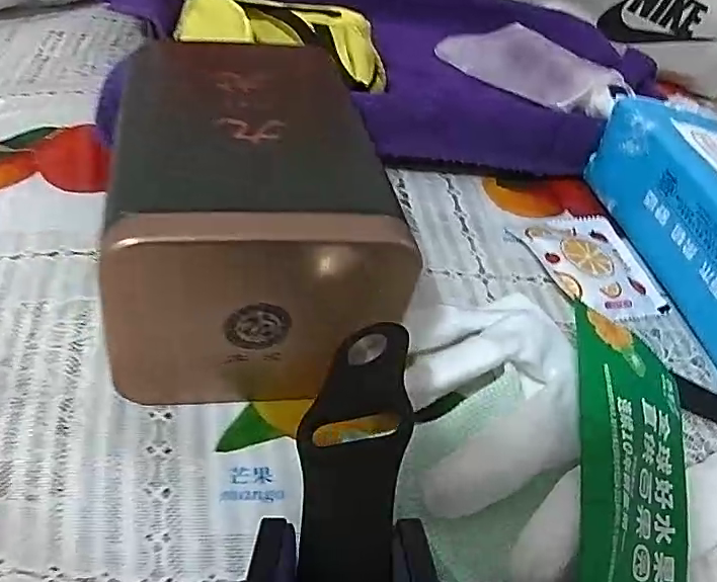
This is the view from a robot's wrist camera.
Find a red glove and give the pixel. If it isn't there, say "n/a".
n/a
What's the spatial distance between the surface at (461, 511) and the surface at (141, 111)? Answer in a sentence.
From the surface at (461, 511) to the surface at (141, 111) it is 14.8 centimeters.
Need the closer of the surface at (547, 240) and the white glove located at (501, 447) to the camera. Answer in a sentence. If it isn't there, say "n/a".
Of the surface at (547, 240) and the white glove located at (501, 447), the one in front from the camera's view is the white glove located at (501, 447).
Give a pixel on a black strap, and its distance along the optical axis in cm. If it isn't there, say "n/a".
(354, 432), 12.4 centimeters
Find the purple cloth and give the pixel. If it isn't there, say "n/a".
(451, 83)
